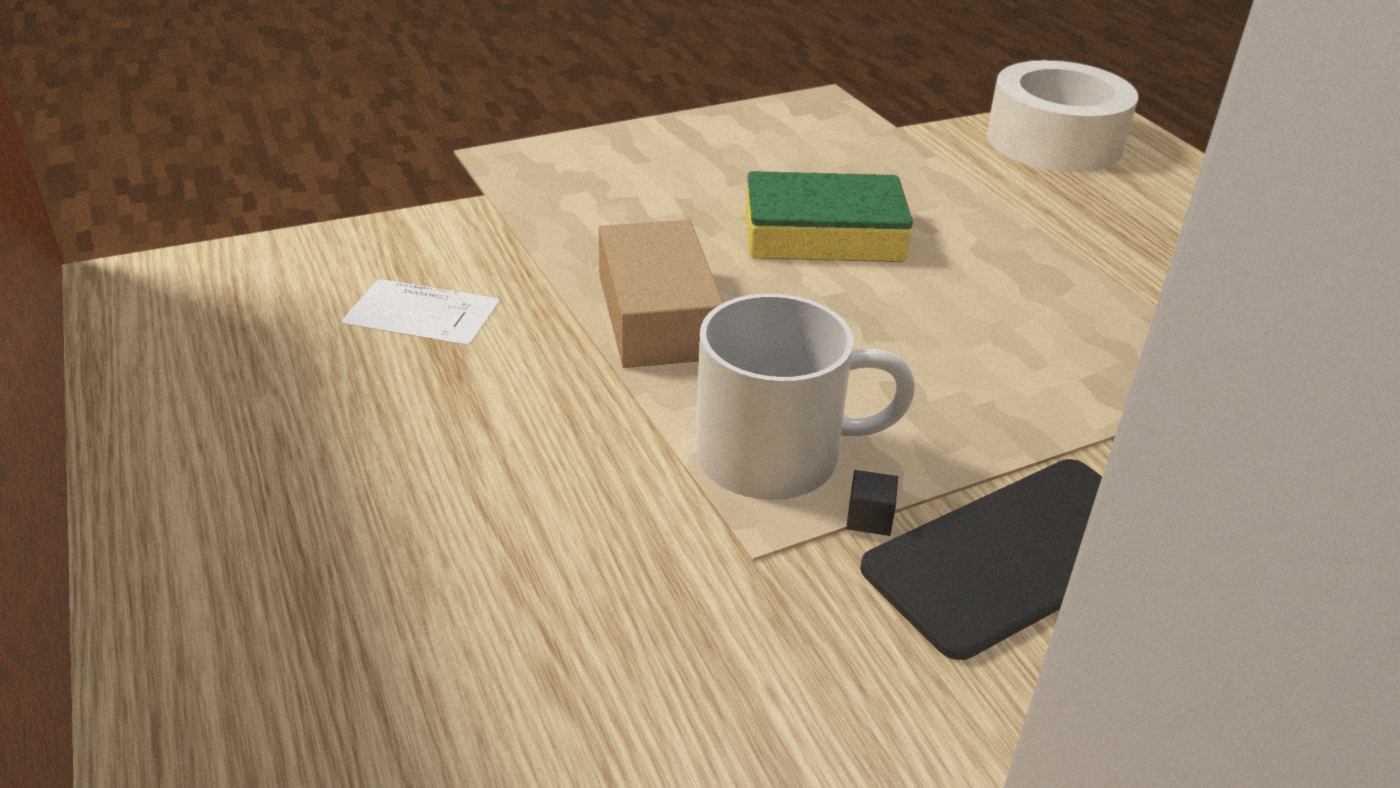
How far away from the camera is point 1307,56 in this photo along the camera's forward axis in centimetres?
21.9

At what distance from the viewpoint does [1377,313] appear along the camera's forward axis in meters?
0.216

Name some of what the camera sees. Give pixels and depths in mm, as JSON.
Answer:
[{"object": "block", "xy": [872, 502], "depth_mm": 593}]

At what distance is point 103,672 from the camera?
523mm

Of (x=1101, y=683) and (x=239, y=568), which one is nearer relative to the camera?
(x=1101, y=683)

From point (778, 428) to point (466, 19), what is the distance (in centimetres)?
259.3

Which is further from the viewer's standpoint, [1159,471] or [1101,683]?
[1101,683]

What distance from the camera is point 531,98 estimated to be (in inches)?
101.08

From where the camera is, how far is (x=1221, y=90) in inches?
107.69

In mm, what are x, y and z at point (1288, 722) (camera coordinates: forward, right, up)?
(257, 128, -71)

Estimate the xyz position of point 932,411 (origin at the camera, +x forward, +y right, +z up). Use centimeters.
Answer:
(69.0, 13.5, -1.0)

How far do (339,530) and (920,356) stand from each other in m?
0.358

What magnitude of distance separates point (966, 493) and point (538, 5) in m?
2.666

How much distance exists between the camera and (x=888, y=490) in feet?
1.966

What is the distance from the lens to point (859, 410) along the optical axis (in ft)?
2.258

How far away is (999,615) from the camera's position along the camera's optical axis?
557 mm

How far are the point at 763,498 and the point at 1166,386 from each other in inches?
14.35

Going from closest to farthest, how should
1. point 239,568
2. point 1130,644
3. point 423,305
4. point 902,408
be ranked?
point 1130,644, point 239,568, point 902,408, point 423,305
